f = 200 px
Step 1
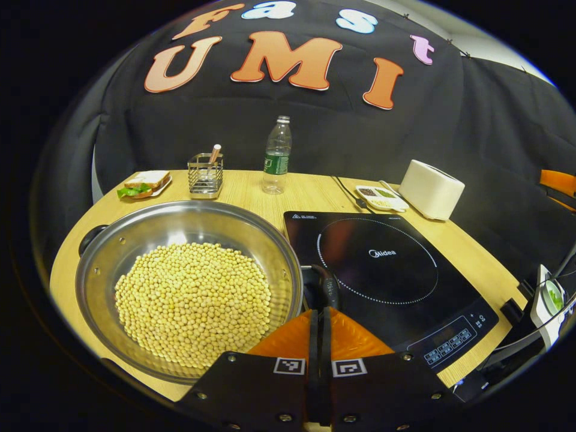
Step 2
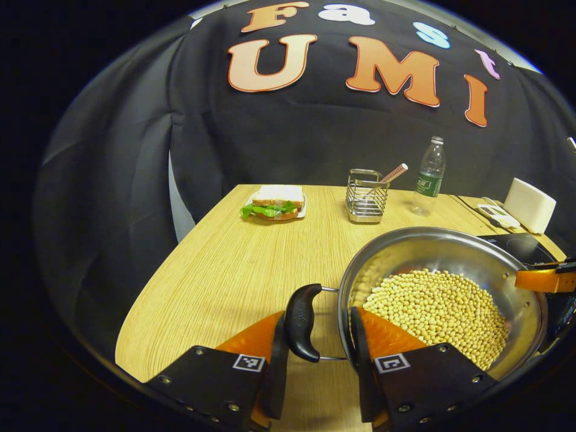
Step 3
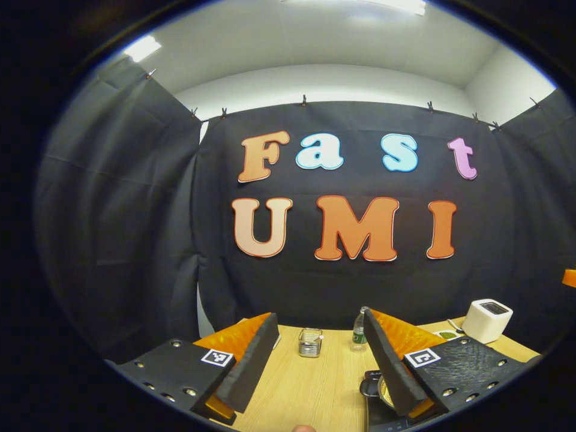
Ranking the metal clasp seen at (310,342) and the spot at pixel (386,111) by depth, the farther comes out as the spot at pixel (386,111).
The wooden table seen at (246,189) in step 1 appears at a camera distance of 530mm.
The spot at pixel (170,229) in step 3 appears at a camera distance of 790mm.
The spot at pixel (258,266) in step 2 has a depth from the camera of 276mm.
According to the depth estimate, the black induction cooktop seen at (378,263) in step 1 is 232mm from the camera.
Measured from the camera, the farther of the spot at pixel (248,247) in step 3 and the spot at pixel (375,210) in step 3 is the spot at pixel (248,247) in step 3.
